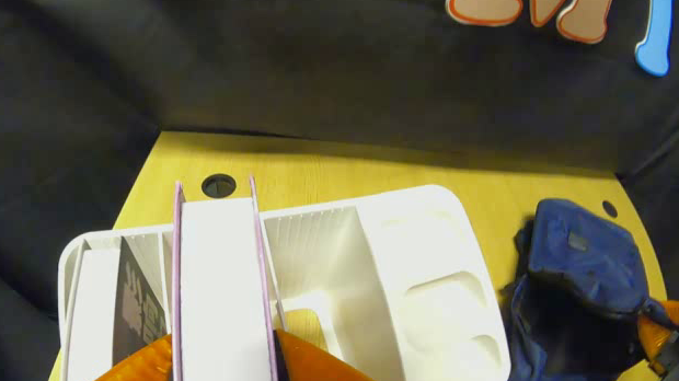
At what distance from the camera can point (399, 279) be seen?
265mm

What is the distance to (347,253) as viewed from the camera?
32.7 cm

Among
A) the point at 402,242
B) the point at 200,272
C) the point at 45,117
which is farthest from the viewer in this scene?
the point at 45,117

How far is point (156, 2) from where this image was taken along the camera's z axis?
0.980 feet

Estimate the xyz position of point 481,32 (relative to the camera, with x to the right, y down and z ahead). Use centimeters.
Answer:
(18.6, -20.5, 35.9)

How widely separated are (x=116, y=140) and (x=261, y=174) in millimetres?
251

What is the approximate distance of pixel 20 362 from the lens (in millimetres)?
335

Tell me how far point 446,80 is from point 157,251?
410 millimetres

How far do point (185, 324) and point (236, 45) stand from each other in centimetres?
36.6

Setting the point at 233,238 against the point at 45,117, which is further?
the point at 45,117

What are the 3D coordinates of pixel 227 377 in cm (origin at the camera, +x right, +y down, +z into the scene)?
(-3.2, 7.2, 9.8)

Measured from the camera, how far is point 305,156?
580mm

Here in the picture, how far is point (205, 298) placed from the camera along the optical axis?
119mm

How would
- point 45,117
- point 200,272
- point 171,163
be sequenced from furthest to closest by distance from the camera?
point 171,163, point 45,117, point 200,272

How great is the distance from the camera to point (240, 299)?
123mm

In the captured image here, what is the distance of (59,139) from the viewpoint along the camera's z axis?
387 mm

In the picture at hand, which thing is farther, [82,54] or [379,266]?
[82,54]

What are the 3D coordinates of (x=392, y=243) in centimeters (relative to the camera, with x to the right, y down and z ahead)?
(4.5, 4.8, 28.4)

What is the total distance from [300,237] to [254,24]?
262mm

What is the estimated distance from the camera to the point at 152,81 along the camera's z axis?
1.361ft

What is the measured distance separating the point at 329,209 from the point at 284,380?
0.645 feet

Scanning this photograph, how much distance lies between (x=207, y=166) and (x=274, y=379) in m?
0.488

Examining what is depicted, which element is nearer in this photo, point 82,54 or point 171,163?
point 82,54
